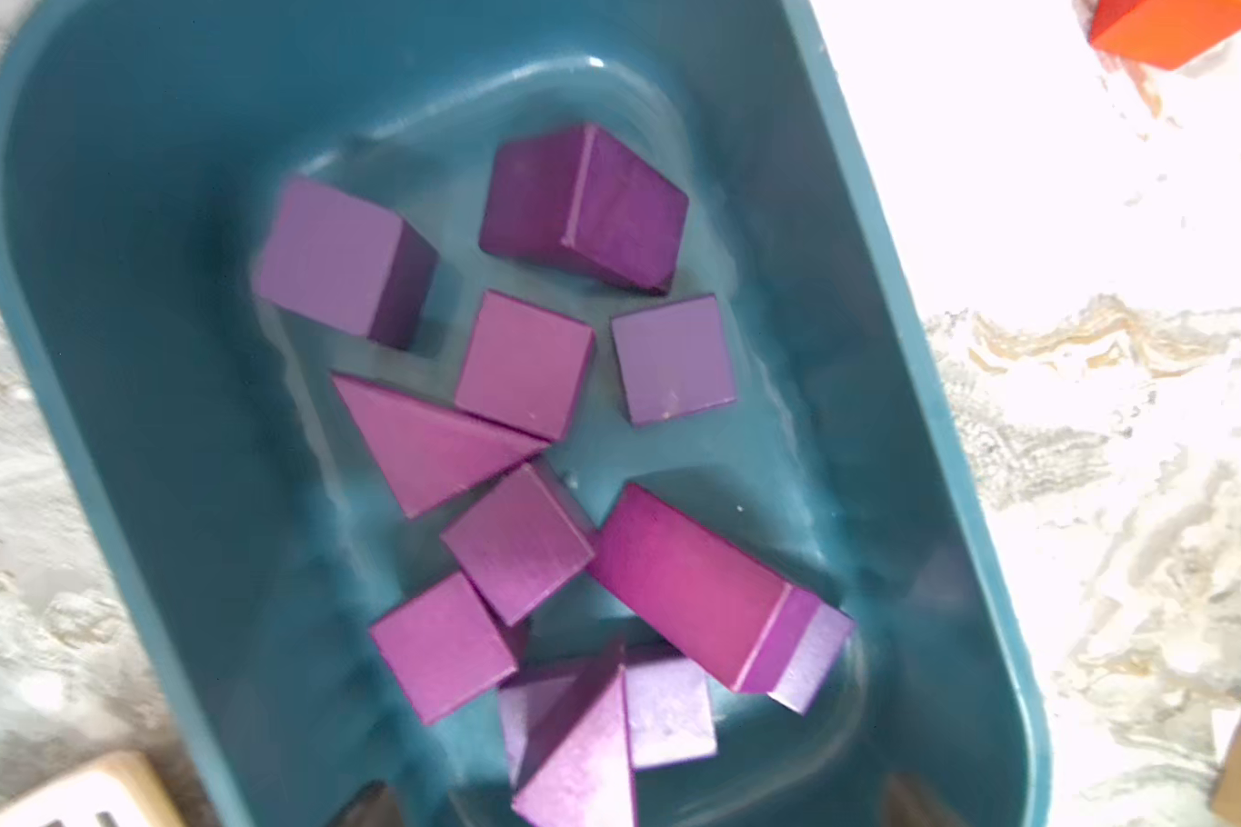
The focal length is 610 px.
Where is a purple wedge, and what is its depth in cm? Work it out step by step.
Pixel: (586, 797)
Edge pixels: (517, 786), (634, 778)
Span in the image = sqrt((634 - 517)**2 + (786 - 778)**2) = 117 px
Actual span ~ 2.7 cm
Distance = focal length * actual span / span in the image = 610 * 2.7 / 117 = 14.1 cm
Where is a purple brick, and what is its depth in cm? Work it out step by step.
Pixel: (527, 361)
Edge pixels: (505, 424), (543, 309)
Span in the image = sqrt((543 - 505)**2 + (424 - 309)**2) = 121 px
Actual span ~ 2.9 cm
Distance = focal length * actual span / span in the image = 610 * 2.9 / 121 = 14.6 cm
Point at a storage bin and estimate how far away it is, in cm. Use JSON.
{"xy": [95, 297], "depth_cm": 12.8}
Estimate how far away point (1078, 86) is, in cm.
18.4
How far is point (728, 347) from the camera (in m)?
0.182
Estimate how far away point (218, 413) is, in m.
0.153
